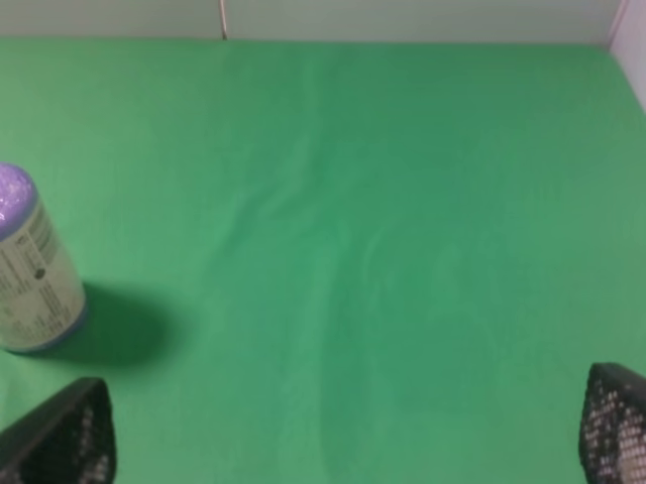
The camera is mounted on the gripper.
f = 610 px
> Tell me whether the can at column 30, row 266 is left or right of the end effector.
Left.
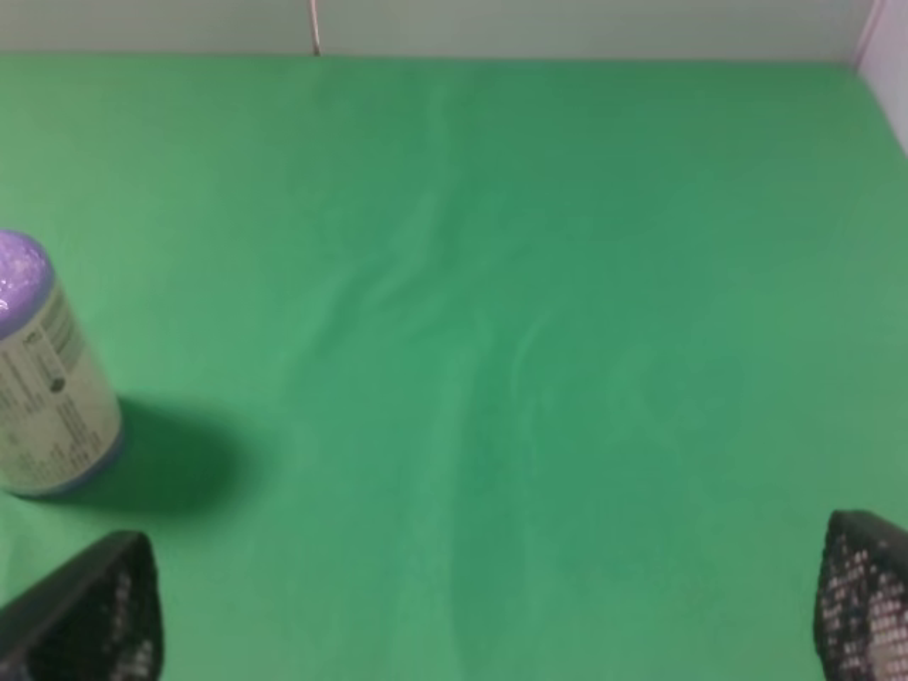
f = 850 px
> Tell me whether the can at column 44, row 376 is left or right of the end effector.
Left.
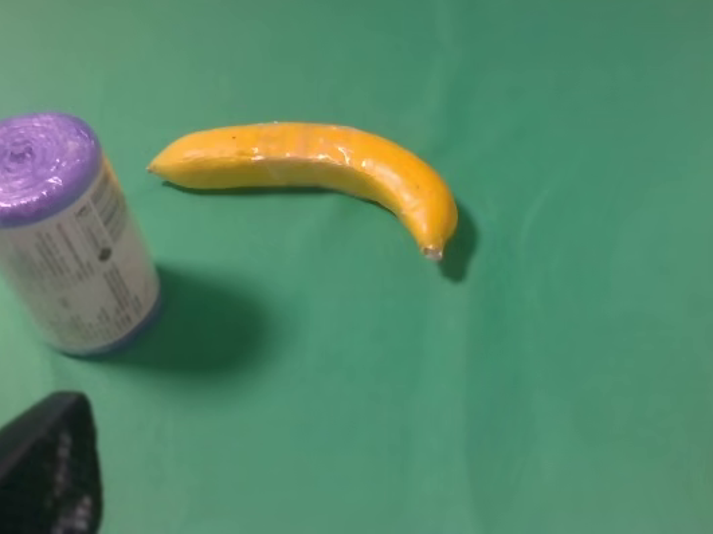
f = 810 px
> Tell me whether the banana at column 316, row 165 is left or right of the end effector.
Left.
